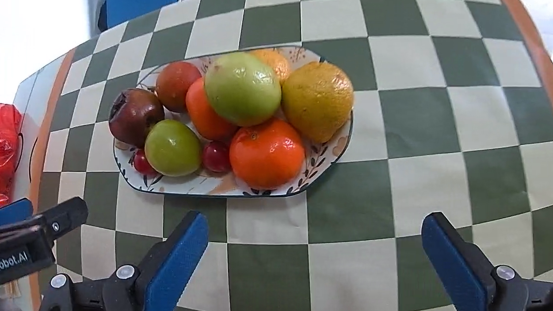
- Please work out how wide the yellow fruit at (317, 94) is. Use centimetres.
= 5.6
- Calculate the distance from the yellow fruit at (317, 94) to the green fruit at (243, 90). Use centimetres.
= 5.4
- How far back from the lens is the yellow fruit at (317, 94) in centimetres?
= 20.1
